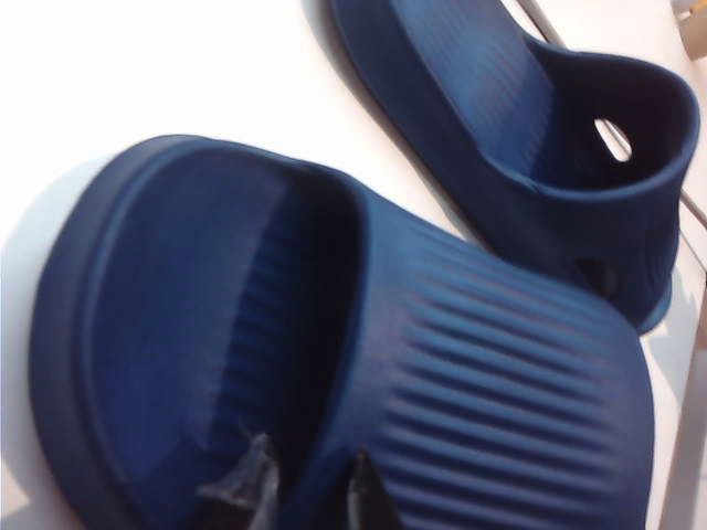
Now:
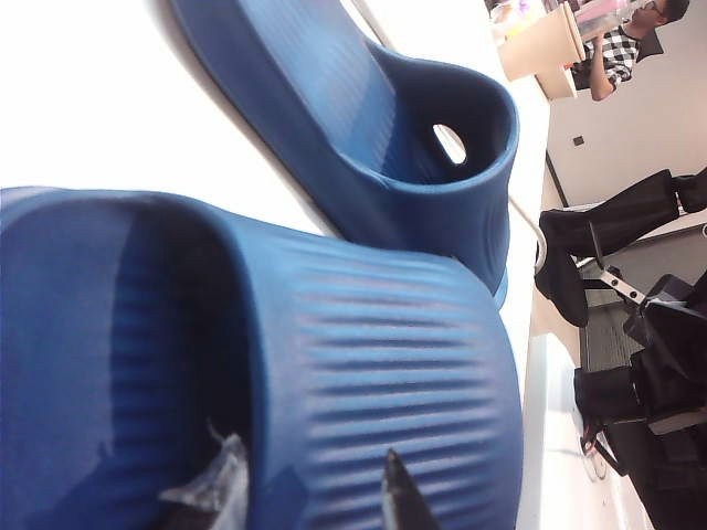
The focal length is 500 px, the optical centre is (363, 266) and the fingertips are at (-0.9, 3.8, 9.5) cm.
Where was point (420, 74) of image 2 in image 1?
[584, 69]
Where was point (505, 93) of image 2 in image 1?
[684, 86]
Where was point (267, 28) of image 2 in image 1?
[422, 35]
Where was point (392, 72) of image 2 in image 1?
[552, 68]
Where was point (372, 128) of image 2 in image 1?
[525, 128]
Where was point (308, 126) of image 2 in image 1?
[456, 131]
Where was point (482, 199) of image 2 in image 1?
[647, 207]
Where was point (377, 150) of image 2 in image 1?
[528, 151]
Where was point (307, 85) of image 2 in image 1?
[458, 89]
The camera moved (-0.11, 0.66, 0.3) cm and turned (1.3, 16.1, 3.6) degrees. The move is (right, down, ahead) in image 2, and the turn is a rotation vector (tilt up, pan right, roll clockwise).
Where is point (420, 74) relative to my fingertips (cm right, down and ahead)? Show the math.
In image 1: (584, 69)
Lens distortion: small
With the camera's turn undone = (584, 69) rotated by (-1.3, -16.1, -3.6) degrees = (419, 88)
Disparity in y = 88 - 74 = 14 px
Pixels from centre = 88 - 266 = -178 px
Depth = (focal length * move down - pixels from centre * move ahead) / disparity = (500 * 0.66 - (-178) * 0.3) / 14 = (330 - (-53.4)) / 14 = 383.4 / 14 = 27.4 cm
Right of the camera = (x - centre x) * depth / focal length = (420 - 363) * 27.4 / 500 = 3.1 cm
Down from the camera = (y - centre y) * depth / focal length = (74 - 266) * 27.4 / 500 = -10.5 cm
From the fingertips = (right, down, depth) - fingertips = (3.1, -10.5, 27.4) - (-0.9, 3.8, 9.5) = (4.0, -14.3, 17.9) cm
Between the fingers? no
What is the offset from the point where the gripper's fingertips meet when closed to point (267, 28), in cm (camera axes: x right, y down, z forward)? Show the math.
In image 1: (422, 35)
Lens distortion: small
With the camera's turn undone = (422, 35) rotated by (-1.3, -16.1, -3.6) degrees = (266, 48)
Disparity in y = 48 - 28 = 20 px
Pixels from centre = 48 - 266 = -218 px
Depth = (focal length * move down - pixels from centre * move ahead) / disparity = (500 * 0.66 - (-218) * 0.3) / 20 = (330 - (-65.4)) / 20 = 395.4 / 20 = 19.8 cm
Right of the camera = (x - centre x) * depth / focal length = (267 - 363) * 19.8 / 500 = -3.8 cm
Down from the camera = (y - centre y) * depth / focal length = (28 - 266) * 19.8 / 500 = -9.4 cm
From the fingertips = (right, down, depth) - fingertips = (-3.8, -9.4, 19.8) - (-0.9, 3.8, 9.5) = (-2.9, -13.2, 10.3) cm
Between the fingers? no
